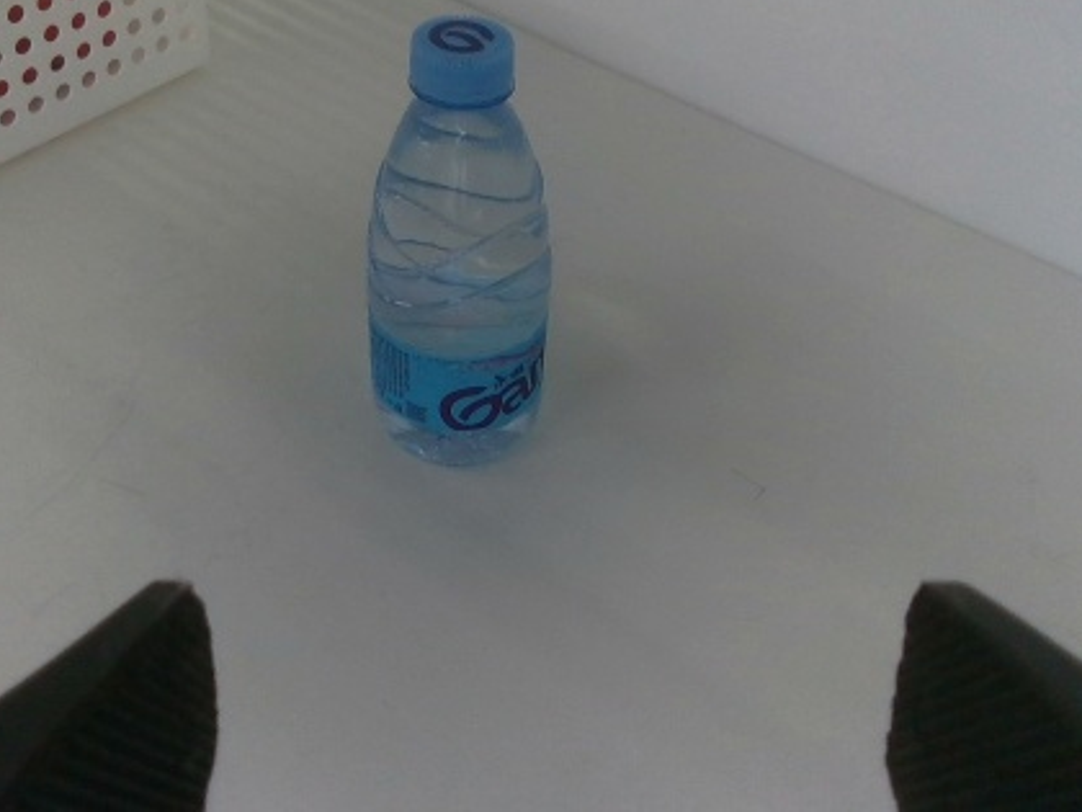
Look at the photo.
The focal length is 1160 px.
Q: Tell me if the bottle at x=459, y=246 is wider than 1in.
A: yes
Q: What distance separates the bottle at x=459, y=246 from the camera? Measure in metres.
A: ~0.370m
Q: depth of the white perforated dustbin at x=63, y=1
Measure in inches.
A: ~21.2in
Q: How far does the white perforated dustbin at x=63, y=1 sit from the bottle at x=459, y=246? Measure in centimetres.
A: ~28.3cm
